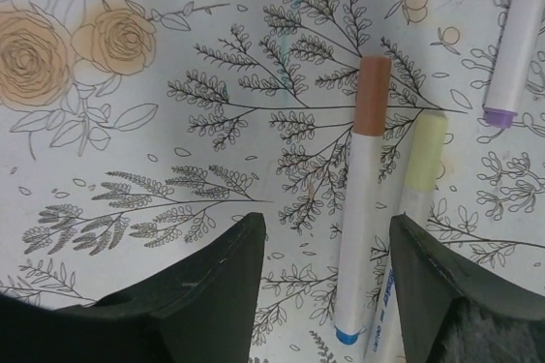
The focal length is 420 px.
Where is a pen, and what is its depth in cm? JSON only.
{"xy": [375, 65], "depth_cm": 16.1}
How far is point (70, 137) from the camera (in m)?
0.176
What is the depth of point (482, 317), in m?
0.061
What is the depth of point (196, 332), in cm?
7.5
